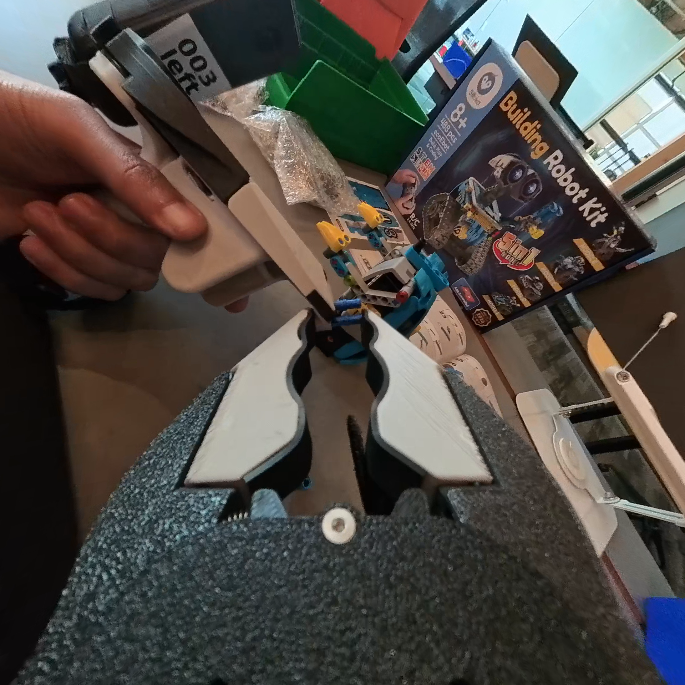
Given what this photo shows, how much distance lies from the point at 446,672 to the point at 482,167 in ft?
1.66

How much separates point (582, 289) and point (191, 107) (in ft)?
1.56

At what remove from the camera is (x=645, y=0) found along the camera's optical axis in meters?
4.29

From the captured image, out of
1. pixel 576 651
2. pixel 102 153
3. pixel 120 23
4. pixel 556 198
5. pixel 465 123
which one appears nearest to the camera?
pixel 576 651

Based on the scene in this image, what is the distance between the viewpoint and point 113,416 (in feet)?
0.54

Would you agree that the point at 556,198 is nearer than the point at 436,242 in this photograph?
Yes

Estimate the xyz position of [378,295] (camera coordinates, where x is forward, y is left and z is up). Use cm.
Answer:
(20.2, -2.5, 3.3)

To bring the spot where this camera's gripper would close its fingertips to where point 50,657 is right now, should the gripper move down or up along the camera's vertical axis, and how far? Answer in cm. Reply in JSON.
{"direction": "down", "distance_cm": 6.0}

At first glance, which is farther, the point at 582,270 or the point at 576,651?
the point at 582,270

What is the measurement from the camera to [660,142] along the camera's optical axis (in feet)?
14.88

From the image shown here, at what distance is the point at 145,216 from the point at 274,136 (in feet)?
0.94

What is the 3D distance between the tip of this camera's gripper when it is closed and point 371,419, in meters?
0.08

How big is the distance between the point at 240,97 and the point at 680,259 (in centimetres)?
55.7

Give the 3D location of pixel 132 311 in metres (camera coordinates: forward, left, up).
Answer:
(0.195, 0.142, 0.021)

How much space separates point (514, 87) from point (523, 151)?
0.244ft

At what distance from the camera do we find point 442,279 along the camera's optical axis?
21.0cm

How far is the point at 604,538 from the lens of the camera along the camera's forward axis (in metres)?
0.41

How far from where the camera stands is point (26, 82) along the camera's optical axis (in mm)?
112

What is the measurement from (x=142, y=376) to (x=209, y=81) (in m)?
0.18

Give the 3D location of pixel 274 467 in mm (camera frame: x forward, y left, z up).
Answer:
(66, 16, -29)

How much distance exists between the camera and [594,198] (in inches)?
13.29

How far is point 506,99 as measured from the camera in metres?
0.37

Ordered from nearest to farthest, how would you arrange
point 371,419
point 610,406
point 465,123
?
point 371,419, point 465,123, point 610,406

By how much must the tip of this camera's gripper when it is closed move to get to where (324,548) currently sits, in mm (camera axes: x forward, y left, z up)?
(-103, 2, -50)

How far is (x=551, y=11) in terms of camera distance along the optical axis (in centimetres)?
297.7

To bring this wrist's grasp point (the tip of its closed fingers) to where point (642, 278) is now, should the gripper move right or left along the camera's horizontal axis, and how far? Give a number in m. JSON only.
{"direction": "right", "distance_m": 0.375}
